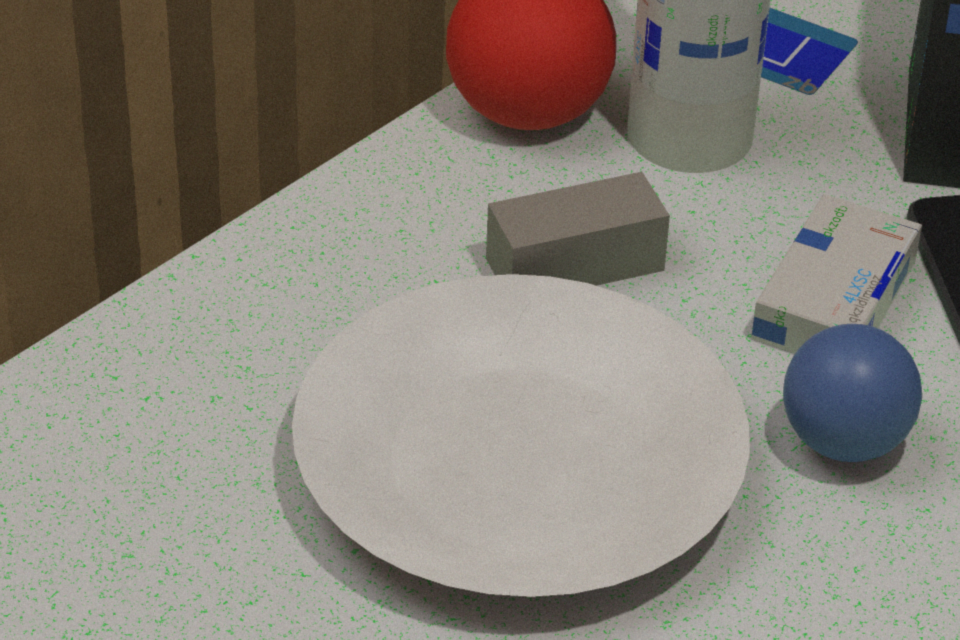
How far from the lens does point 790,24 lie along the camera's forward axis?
1326mm

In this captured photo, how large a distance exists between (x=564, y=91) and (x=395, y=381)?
182 millimetres

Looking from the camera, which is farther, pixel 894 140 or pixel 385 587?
pixel 894 140

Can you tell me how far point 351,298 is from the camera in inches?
45.91

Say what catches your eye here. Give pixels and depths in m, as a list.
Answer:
- plate (521,435): 1.100 m
- block (581,232): 1.154 m

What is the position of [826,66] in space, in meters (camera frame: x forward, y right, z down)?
(1.301, 0.170, -0.124)

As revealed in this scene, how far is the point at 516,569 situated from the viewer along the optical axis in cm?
103.5

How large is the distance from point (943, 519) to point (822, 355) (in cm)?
8.4

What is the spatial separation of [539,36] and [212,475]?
0.874ft

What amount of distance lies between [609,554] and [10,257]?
2.382ft

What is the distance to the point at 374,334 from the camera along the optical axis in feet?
3.68

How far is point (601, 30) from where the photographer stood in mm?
1222

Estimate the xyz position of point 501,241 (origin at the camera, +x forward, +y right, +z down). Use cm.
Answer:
(115.9, 0.9, -3.4)

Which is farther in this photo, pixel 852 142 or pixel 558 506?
pixel 852 142

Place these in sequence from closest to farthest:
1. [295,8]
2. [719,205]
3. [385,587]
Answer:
[385,587] < [719,205] < [295,8]

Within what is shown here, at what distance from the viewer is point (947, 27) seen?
3.857 feet

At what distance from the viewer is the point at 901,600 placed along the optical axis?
1043 millimetres

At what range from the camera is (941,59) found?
3.895 ft
